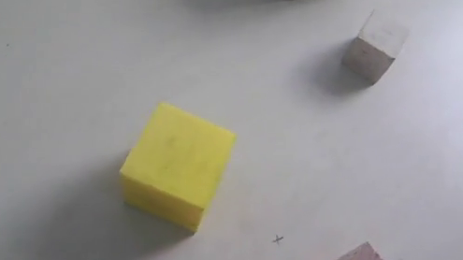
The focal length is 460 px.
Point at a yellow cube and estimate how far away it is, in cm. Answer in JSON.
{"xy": [170, 174], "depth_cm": 30.0}
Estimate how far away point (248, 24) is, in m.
0.432
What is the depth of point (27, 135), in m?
0.350
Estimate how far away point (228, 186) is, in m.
0.370
